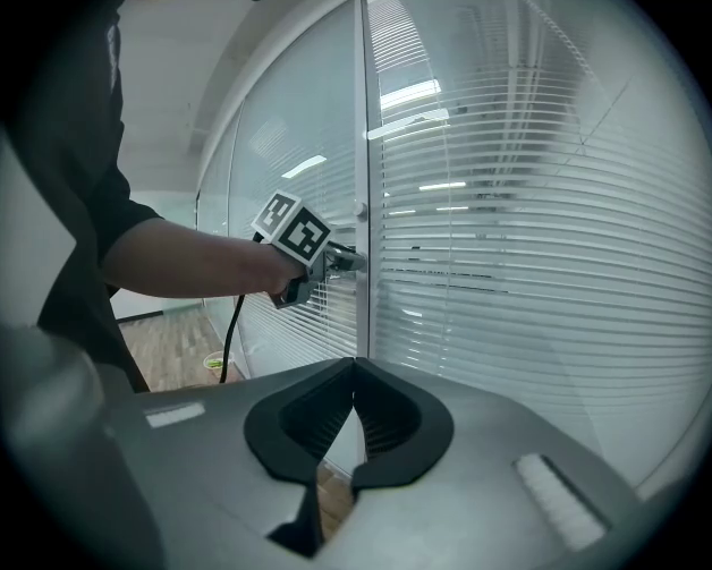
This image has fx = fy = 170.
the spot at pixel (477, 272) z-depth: 25.1 cm
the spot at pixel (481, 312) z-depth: 25.5 cm
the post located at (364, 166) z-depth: 31.5 cm
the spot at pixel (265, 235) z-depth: 18.3 cm
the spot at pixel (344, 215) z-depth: 37.2 cm
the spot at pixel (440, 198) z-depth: 26.4 cm
